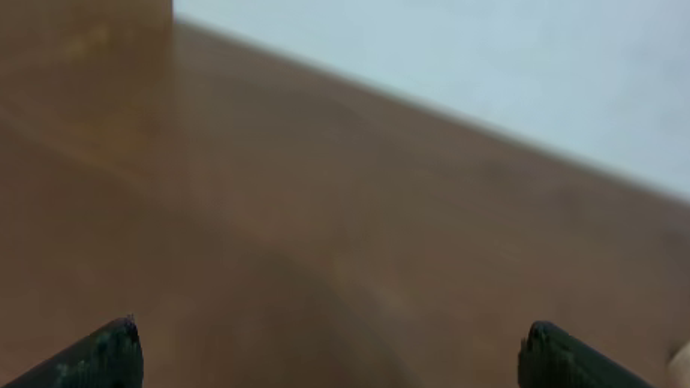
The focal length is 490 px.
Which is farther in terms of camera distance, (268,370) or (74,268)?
(74,268)

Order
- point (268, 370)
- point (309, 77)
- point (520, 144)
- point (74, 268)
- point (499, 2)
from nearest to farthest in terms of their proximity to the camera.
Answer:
1. point (268, 370)
2. point (74, 268)
3. point (499, 2)
4. point (520, 144)
5. point (309, 77)

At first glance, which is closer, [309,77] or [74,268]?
[74,268]

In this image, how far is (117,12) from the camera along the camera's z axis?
2.094 feet

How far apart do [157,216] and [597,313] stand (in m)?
0.374

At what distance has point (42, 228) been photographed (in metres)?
0.368

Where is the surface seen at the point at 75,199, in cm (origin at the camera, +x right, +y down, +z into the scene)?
(-22.5, 0.5, 39.9)

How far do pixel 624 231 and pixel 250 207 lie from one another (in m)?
0.384

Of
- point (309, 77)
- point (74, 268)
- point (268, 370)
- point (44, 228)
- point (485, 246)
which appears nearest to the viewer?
point (268, 370)

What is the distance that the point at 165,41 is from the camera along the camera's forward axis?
674 mm

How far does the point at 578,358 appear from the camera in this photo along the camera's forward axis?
0.257 ft

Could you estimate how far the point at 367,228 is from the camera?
0.440m

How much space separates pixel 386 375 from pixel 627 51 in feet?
1.446

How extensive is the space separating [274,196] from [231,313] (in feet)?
0.448

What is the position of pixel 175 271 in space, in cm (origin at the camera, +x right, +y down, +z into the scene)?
(-12.6, 5.8, 36.2)

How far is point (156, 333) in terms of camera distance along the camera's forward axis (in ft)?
1.046

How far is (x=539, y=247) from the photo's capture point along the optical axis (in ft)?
1.518

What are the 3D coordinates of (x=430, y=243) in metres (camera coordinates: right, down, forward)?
(0.076, 0.044, 0.440)

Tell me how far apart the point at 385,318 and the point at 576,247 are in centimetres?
22.5

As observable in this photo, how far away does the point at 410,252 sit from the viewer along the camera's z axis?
42.6 centimetres

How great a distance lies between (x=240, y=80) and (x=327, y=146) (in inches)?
6.77

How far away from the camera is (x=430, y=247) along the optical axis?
436 mm
